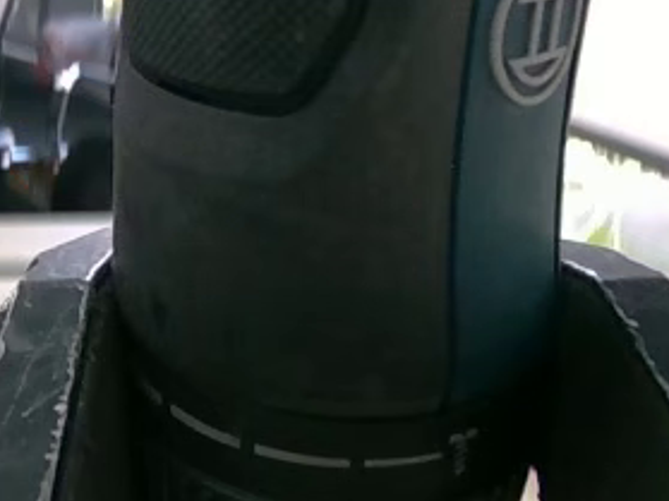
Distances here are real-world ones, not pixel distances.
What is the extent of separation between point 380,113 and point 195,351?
0.024m

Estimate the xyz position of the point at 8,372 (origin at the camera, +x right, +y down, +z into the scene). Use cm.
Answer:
(-2.4, 0.9, 6.8)

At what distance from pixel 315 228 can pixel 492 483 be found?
2.9 cm

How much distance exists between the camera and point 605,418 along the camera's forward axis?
0.075 metres

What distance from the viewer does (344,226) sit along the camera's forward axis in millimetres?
65

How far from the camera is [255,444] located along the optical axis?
73 millimetres

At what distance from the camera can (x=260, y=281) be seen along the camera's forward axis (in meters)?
0.067

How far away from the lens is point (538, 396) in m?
0.082

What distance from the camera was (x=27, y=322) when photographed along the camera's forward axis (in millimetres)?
74

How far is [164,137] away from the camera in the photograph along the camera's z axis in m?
0.067

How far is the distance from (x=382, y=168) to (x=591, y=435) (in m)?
0.030

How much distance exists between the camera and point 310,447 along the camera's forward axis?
7.3 cm

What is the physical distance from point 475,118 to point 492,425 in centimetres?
2.7

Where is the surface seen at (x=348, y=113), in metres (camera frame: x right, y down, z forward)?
(0.001, -0.009, 0.061)

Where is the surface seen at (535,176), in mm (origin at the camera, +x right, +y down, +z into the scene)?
(15, -6, 69)

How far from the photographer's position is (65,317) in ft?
0.243

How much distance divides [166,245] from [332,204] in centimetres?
1.4

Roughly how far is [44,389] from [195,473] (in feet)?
0.056
